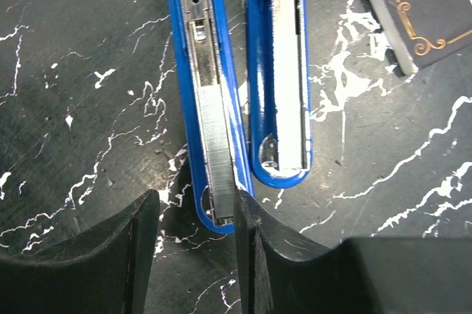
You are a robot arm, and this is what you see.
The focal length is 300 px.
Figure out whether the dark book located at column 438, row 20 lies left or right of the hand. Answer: right
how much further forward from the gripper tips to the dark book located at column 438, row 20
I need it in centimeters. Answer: 8.5cm
